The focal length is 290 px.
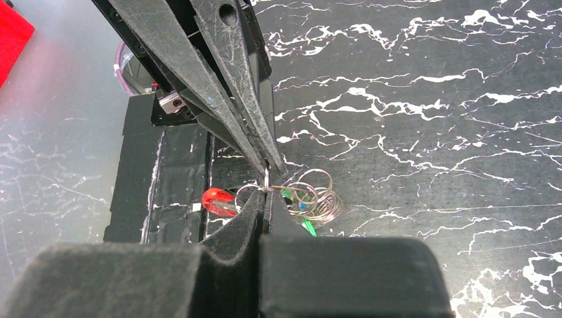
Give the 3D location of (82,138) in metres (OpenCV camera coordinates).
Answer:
(-0.281, -0.034, 0.402)

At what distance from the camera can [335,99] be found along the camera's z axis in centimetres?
36.0

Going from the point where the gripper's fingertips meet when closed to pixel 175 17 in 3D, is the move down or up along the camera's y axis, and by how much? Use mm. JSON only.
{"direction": "up", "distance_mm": 81}

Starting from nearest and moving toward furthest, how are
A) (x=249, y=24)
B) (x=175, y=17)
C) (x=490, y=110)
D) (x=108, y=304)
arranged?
(x=108, y=304)
(x=175, y=17)
(x=249, y=24)
(x=490, y=110)

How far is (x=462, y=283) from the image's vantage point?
264mm

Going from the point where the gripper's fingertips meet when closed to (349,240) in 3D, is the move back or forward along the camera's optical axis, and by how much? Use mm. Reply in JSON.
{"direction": "back", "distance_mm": 116}

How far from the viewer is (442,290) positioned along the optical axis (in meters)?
0.030

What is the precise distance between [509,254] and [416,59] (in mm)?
242

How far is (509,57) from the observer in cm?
34.5

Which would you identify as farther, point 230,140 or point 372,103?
point 372,103

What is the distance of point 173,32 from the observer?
12.7 centimetres

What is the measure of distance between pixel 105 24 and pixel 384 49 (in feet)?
1.520

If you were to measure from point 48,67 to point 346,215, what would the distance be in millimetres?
530

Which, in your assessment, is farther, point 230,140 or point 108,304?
point 230,140

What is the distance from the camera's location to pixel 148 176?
0.359 meters

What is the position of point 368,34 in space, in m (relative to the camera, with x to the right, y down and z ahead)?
(0.120, -0.175, 0.392)

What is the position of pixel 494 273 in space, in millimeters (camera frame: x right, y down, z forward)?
(197, 103, 263)

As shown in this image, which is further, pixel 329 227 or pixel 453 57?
pixel 453 57

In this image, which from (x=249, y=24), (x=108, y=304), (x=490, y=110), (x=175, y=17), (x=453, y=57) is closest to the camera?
(x=108, y=304)

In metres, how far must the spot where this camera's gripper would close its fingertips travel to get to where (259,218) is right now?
0.048

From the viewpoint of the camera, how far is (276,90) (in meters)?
0.380

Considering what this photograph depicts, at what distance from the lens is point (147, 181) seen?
356 millimetres

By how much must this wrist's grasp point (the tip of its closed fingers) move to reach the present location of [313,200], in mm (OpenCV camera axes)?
(42, 24, 165)

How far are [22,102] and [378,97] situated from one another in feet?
1.770

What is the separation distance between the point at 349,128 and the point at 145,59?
241 millimetres

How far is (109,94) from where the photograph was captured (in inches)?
16.76

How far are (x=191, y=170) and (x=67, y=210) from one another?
16.7 centimetres
